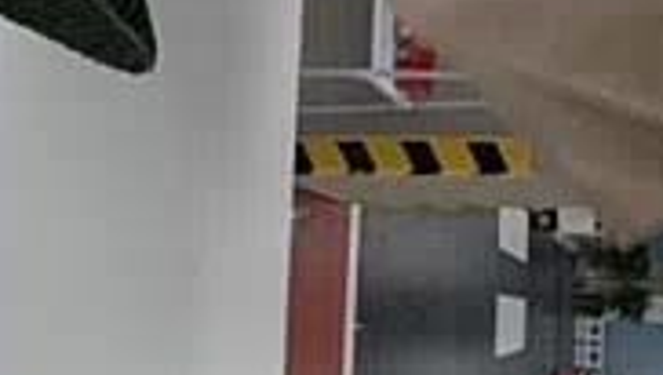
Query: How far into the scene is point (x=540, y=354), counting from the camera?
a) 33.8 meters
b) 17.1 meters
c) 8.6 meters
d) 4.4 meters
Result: c) 8.6 meters
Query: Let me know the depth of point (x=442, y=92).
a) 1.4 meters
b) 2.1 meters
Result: b) 2.1 meters
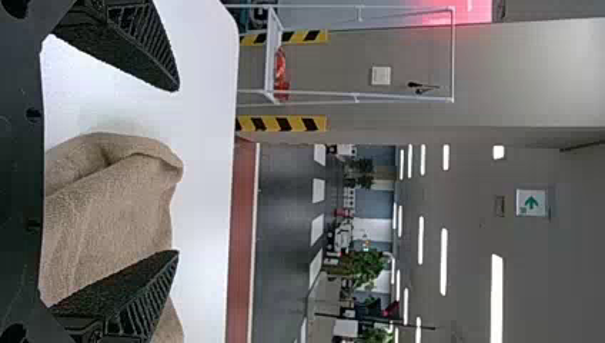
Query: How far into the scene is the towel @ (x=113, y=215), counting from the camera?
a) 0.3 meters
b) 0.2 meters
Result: a) 0.3 meters
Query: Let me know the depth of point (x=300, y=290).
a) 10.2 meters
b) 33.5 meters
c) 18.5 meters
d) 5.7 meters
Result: d) 5.7 meters
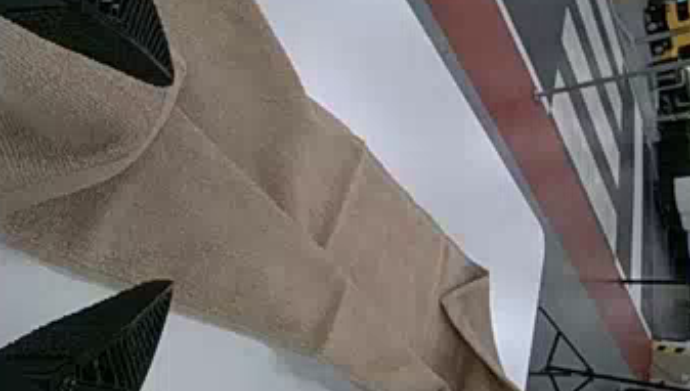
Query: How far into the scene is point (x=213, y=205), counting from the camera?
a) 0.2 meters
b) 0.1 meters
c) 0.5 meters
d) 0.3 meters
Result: d) 0.3 meters
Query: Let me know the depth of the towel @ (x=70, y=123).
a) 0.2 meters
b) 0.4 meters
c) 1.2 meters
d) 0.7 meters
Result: a) 0.2 meters
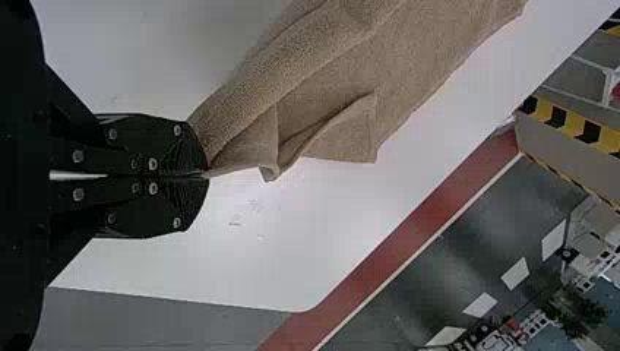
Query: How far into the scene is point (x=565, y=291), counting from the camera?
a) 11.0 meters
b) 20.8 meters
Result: a) 11.0 meters
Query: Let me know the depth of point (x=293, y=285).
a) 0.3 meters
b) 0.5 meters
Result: b) 0.5 meters
